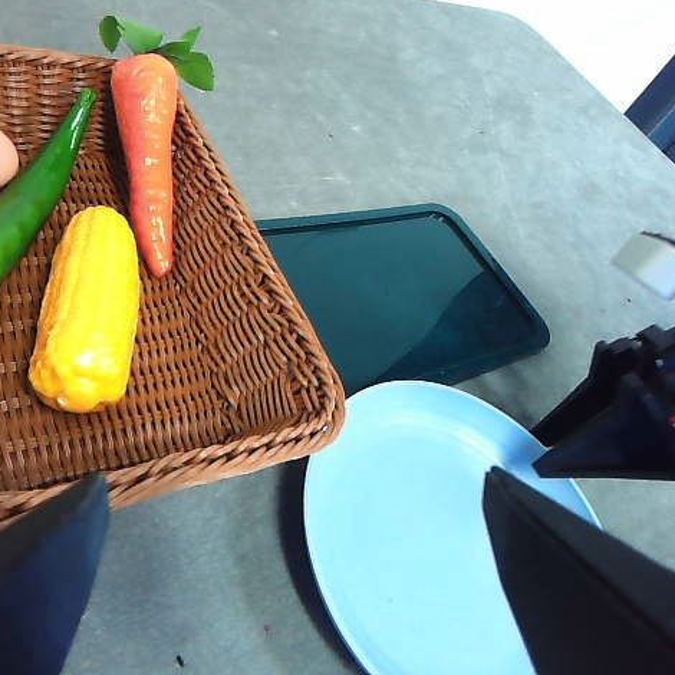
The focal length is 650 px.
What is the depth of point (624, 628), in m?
0.08
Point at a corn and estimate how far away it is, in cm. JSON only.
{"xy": [88, 319], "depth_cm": 30.1}
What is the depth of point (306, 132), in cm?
59.6
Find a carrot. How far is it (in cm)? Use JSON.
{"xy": [145, 86], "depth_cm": 39.7}
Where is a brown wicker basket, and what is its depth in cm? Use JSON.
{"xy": [234, 388], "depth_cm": 35.9}
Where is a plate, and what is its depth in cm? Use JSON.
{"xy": [397, 537], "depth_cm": 36.4}
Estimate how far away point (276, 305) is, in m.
0.35
